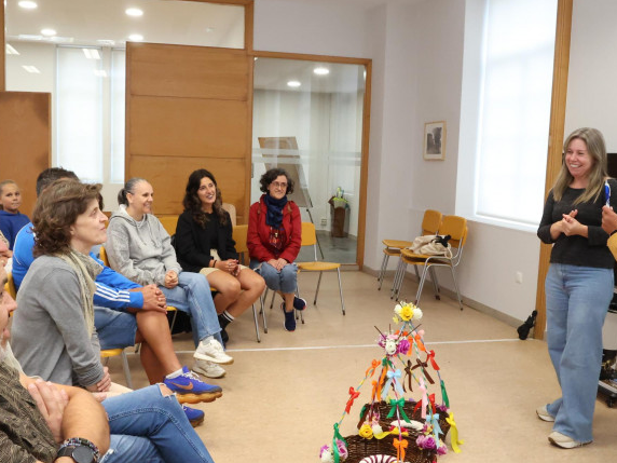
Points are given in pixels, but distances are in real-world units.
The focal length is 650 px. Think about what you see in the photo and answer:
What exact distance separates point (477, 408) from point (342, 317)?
225 cm

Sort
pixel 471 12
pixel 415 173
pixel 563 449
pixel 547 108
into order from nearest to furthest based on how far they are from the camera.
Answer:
pixel 563 449, pixel 547 108, pixel 471 12, pixel 415 173

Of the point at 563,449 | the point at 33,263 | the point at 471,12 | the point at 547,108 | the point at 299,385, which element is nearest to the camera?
the point at 33,263

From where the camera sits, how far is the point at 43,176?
4495mm

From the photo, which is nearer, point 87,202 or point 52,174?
point 87,202

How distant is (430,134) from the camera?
7.42m

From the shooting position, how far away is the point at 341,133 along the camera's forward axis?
8331 mm

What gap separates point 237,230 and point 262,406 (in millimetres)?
2451

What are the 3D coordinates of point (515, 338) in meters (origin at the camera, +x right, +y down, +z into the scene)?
(1.68, 0.87, 5.33)

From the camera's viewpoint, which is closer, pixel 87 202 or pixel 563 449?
pixel 87 202

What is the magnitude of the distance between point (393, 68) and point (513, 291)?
3.30m

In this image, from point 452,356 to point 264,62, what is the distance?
4.61m

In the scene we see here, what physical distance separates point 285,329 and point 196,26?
160 inches

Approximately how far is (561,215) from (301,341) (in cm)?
239

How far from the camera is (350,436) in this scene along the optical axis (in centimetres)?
296

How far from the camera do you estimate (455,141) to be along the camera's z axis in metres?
6.85

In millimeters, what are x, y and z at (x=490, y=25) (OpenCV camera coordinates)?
(1822, -2065, 6626)

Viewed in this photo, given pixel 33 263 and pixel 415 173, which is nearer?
pixel 33 263

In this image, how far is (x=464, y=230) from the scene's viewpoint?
6.37 m

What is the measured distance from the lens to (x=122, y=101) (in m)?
8.59

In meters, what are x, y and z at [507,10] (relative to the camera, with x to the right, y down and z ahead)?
(1.90, -2.11, 6.30)

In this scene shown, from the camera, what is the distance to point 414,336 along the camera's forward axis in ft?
9.67

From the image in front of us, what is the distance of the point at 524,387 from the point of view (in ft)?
13.5
